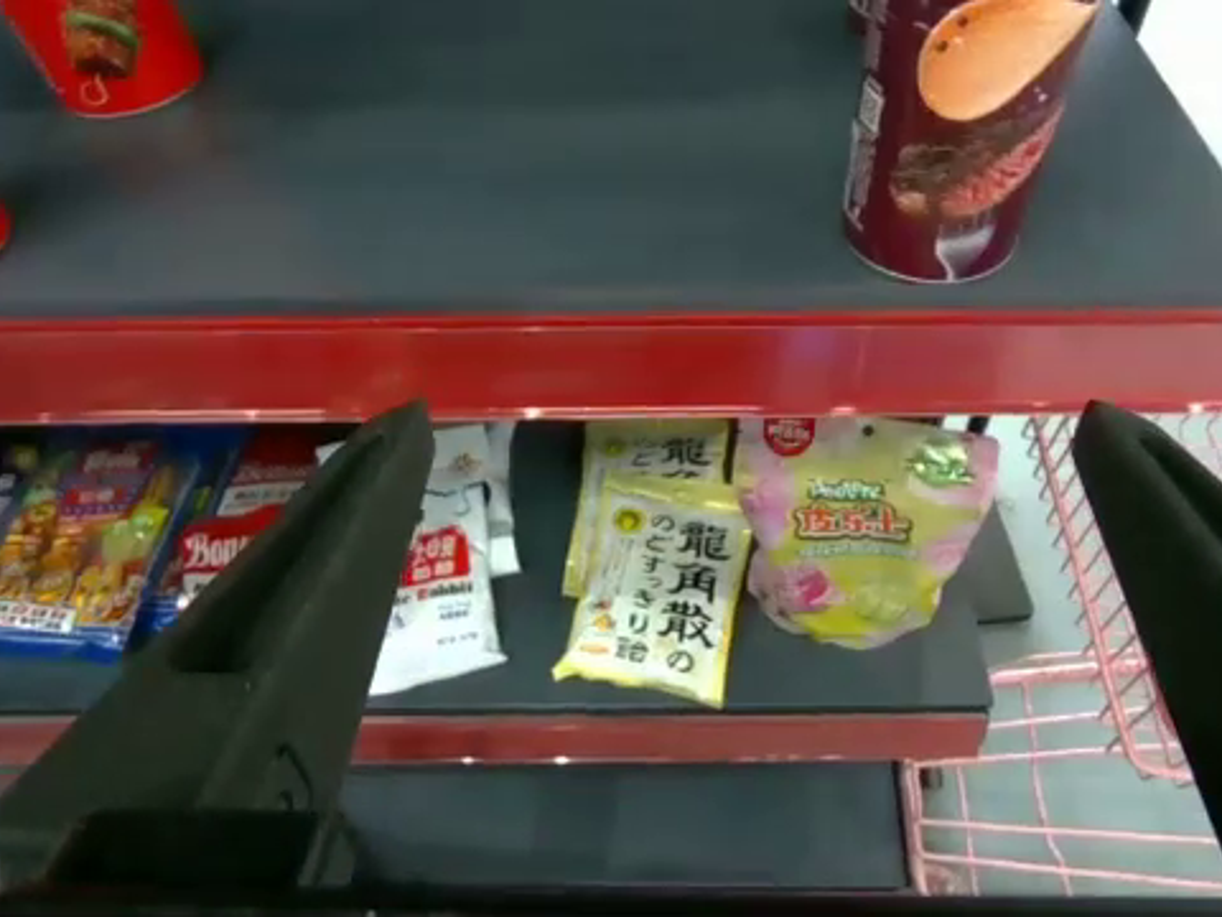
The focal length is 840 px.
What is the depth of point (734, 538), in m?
0.699
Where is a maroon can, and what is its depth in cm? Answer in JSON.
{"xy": [968, 59], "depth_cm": 23.9}
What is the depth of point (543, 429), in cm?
80.1
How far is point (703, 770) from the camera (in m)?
0.995
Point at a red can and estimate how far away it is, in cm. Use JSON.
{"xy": [113, 47], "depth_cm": 37.2}
